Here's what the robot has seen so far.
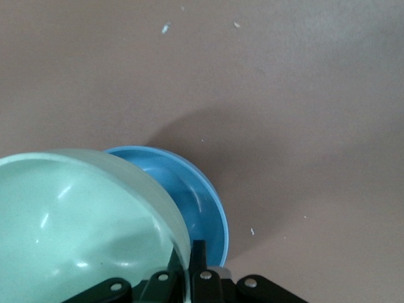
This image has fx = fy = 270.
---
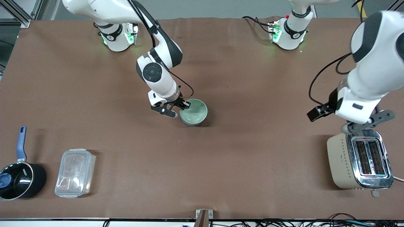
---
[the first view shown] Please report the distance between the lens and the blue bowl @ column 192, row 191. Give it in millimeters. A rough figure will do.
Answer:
219 millimetres
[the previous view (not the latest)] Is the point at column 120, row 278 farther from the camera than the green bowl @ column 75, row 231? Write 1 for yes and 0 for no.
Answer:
0
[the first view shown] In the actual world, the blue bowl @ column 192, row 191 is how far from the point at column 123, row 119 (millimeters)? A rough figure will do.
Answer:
88 millimetres
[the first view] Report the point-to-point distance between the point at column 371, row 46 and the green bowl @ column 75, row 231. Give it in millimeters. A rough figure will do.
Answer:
246 millimetres
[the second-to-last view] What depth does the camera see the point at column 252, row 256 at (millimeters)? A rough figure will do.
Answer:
241 millimetres
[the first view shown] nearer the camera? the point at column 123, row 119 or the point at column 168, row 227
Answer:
the point at column 168, row 227
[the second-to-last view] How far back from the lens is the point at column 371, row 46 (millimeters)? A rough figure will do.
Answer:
192 millimetres
